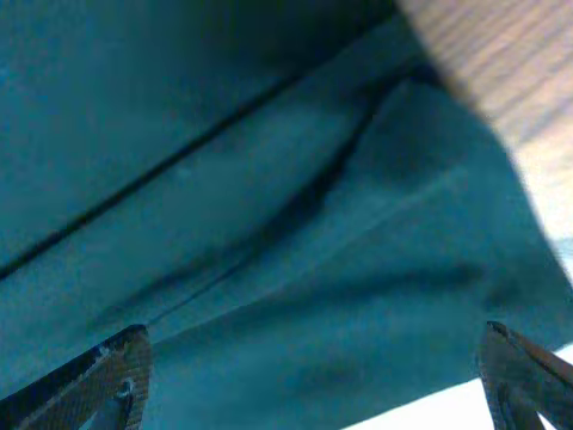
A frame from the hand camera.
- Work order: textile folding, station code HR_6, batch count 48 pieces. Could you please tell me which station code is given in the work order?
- Station code HR_6
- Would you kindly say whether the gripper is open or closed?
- The gripper is open, with its two fingers spread wide apart.
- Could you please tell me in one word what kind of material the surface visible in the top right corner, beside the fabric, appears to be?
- Wood
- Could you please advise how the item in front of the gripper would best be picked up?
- Pinch a raised fold of the soft fabric gently and lift it slowly so it doesn't snag or slip.
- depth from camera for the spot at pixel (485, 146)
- 5.5 in
